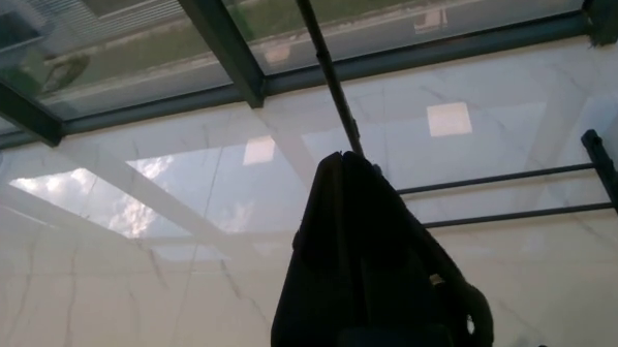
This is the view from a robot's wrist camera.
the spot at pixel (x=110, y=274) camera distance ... 149.8 centimetres
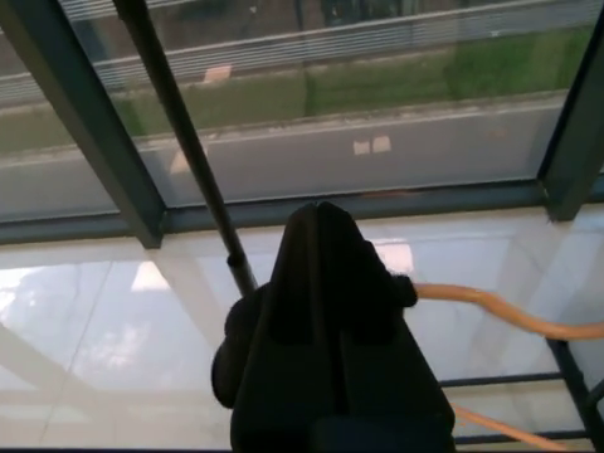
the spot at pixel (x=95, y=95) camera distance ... 120.8 centimetres
